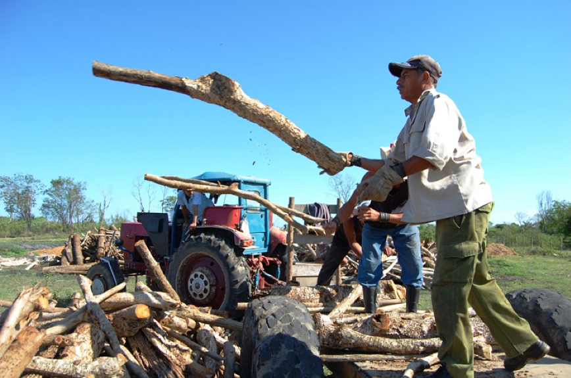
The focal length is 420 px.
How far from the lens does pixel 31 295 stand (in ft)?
8.70

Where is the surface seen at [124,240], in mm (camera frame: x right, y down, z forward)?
(-3299, 1061, 8656)

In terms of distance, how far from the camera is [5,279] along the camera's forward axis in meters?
10.8

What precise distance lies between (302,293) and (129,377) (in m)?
1.90

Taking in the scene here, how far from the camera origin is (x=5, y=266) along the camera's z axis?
1522cm

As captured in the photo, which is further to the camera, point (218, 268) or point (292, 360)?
point (218, 268)

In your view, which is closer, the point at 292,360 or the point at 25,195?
the point at 292,360

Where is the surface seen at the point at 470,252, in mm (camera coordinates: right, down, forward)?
(946, 326, 2166)

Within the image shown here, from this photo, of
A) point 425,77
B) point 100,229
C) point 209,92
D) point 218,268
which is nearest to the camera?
point 425,77

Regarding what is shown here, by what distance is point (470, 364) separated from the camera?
6.95ft

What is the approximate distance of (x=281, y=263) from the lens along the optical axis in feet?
24.1

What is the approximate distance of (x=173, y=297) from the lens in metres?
4.14

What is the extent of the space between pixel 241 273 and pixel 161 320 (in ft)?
7.55

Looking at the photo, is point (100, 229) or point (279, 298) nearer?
point (279, 298)

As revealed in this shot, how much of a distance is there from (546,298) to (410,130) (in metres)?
1.80

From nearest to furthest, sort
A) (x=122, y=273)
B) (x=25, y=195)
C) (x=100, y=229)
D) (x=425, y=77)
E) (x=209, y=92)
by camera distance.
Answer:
(x=425, y=77), (x=209, y=92), (x=122, y=273), (x=100, y=229), (x=25, y=195)

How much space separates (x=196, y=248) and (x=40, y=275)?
29.6ft

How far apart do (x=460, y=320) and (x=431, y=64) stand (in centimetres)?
149

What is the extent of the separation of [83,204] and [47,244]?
2572 centimetres

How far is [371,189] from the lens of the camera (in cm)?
234

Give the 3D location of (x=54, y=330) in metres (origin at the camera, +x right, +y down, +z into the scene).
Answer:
(-1.58, 0.97, 2.90)

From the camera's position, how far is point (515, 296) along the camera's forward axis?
3303 millimetres

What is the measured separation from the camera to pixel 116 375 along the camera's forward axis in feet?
8.30
